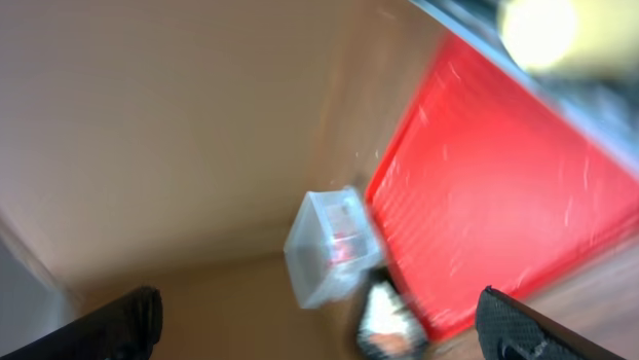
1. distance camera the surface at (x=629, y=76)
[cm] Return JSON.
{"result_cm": 23.1}
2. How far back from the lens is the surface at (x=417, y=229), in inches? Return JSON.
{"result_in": 22.4}
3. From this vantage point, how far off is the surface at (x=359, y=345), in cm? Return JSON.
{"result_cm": 81.1}
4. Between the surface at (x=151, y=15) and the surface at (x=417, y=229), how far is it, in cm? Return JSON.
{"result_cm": 58.1}
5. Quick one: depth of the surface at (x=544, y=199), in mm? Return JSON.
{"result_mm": 362}
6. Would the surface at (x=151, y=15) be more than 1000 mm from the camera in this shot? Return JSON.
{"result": false}
